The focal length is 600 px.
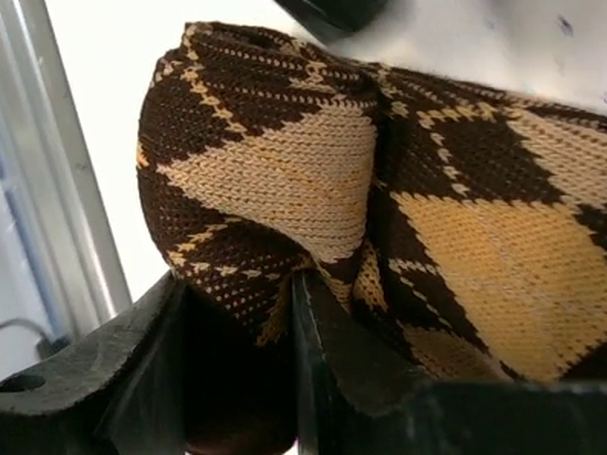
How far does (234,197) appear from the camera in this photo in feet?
0.367

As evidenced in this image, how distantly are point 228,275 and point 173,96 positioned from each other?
0.036m

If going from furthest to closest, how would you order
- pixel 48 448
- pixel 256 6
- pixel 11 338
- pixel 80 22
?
pixel 11 338 > pixel 80 22 > pixel 256 6 > pixel 48 448

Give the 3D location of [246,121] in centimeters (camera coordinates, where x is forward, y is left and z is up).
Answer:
(10.7, 1.0, 1.9)

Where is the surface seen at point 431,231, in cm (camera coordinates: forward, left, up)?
(11.5, -2.4, -0.1)

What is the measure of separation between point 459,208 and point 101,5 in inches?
5.30

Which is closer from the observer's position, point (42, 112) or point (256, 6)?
point (256, 6)

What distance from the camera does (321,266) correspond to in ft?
0.403

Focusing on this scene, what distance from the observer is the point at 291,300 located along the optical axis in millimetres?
123

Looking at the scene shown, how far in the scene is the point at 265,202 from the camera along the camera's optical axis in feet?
0.368

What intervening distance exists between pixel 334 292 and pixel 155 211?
0.040 meters

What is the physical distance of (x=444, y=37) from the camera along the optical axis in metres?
0.117

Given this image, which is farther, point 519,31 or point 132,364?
point 519,31

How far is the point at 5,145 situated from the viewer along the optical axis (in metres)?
0.262

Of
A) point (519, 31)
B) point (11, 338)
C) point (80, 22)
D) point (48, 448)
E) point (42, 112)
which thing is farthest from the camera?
point (11, 338)

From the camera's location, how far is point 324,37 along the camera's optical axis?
0.272 ft

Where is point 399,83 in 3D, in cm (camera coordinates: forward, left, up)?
(11.8, -1.9, 2.8)

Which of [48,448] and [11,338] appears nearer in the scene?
[48,448]

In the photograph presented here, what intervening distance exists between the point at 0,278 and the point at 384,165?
285 mm

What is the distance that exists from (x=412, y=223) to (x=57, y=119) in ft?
0.545

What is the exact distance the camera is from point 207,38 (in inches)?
4.51

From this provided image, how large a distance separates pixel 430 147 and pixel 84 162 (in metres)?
0.162

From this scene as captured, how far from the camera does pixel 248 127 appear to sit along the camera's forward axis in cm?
10.7
